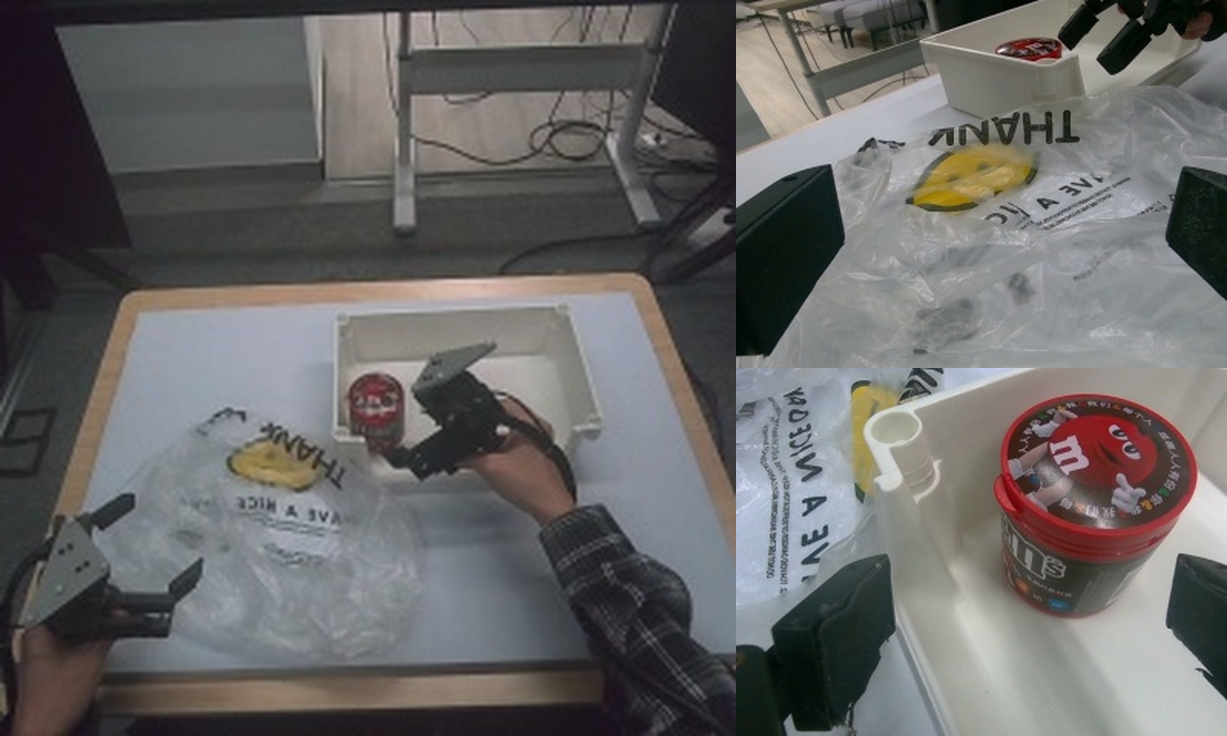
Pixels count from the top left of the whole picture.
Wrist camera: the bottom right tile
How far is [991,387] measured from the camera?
4.78 inches

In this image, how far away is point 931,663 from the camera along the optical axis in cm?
14.2

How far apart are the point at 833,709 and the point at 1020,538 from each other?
0.253 ft

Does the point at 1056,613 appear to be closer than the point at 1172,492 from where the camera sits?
No

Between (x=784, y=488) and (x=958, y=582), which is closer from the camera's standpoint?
(x=958, y=582)

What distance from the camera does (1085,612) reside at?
0.482 feet

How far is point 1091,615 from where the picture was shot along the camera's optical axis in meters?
0.15

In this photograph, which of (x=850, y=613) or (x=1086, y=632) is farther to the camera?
(x=1086, y=632)

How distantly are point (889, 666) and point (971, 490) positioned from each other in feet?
0.29

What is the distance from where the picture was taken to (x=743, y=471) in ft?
0.67

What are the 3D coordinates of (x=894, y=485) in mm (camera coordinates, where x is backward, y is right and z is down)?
(-98, -25, -19)

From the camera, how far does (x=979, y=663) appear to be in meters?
0.15

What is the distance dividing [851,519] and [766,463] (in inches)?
2.66

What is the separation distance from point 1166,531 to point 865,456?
0.17 m

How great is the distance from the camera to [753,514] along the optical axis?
0.639ft

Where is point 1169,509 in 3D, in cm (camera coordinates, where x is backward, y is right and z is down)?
(-9.5, 5.6, -1.2)

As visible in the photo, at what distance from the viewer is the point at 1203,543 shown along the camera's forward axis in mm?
171

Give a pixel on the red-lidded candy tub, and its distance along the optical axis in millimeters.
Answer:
(1089,506), 96 millimeters
